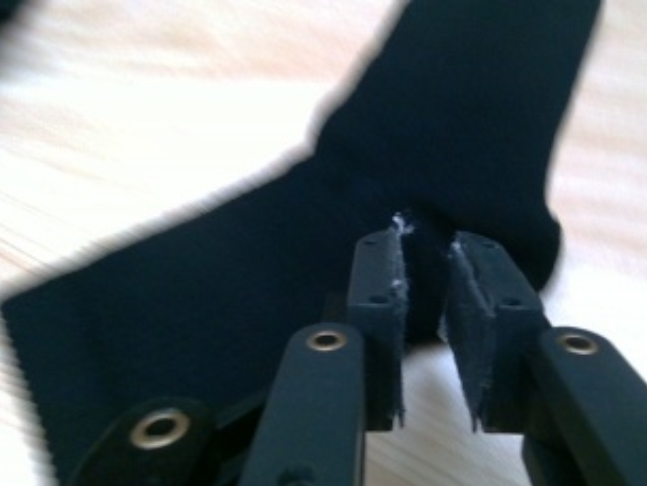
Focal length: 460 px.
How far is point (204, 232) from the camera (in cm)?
14.1
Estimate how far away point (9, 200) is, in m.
0.15
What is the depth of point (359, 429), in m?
0.06
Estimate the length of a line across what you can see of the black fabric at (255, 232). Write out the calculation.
True span ≈ 19.4 cm
Opposite edges: (9, 332), (566, 107)
Span in the image = √((566 − 9)² + (332 − 107)²) = 601 px
